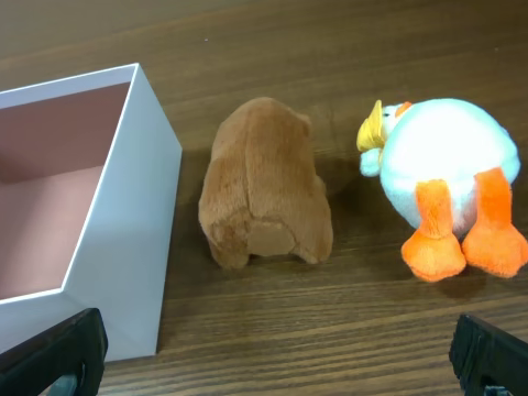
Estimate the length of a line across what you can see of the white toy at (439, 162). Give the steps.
Actual size ≈ 9.3 cm
Edge pixels: (432, 100), (452, 275)
Size in pixels = √((452 − 432)² + (275 − 100)²) = 176 px
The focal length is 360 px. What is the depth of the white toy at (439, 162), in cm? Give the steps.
Distance from the camera = focal length × actual size ÷ size in pixels = 360 × 9.3 ÷ 176 = 19.0 cm
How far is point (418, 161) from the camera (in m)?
0.183
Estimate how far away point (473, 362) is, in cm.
8.6
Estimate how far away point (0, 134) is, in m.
0.300
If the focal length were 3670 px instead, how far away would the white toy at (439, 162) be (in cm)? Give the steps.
Distance from the camera = focal length × actual size ÷ size in pixels = 3670 × 9.3 ÷ 176 = 193.9 cm
